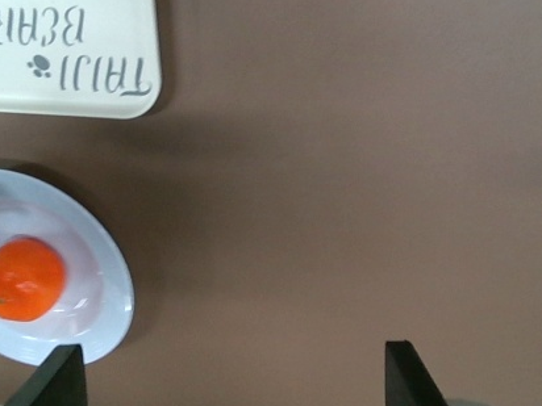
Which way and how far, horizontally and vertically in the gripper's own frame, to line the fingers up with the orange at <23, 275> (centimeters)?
Left by 20.5 cm; down by 7.0 cm.
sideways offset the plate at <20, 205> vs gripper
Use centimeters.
Left by 21.2 cm.
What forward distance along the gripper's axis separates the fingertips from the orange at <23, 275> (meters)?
0.279 m.
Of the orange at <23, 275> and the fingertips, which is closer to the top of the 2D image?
The orange at <23, 275>.
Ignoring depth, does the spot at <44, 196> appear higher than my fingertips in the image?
Yes.
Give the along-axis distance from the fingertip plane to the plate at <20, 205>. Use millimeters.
297 mm.
